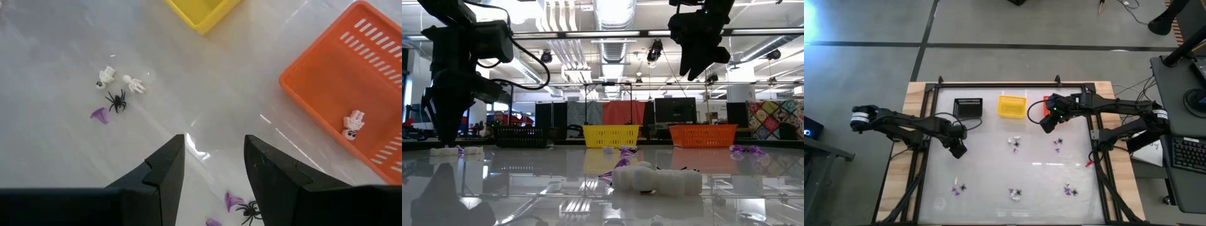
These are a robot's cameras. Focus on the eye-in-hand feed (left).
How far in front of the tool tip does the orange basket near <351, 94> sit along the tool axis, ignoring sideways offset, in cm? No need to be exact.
Approximately 14 centimeters.
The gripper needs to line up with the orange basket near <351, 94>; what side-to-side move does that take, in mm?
170 millimeters to the right, roughly.
